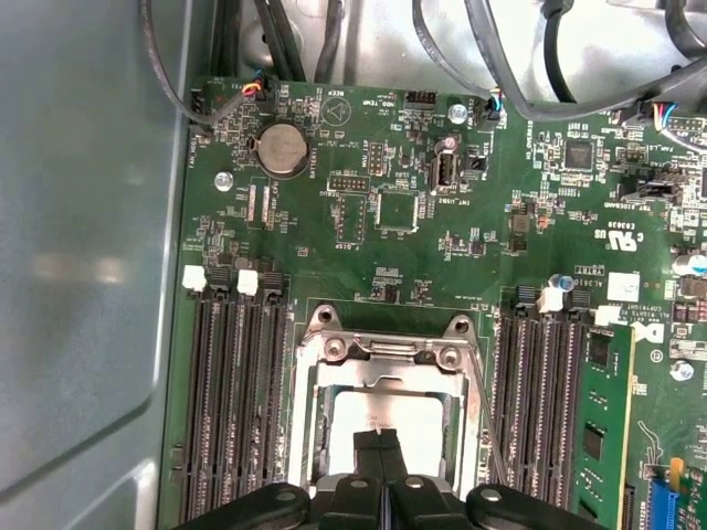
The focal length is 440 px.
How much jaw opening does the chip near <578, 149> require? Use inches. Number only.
0.4
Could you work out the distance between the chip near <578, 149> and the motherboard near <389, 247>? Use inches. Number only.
3.5
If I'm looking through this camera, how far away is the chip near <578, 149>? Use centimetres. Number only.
18.0
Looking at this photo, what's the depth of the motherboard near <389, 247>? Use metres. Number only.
0.181
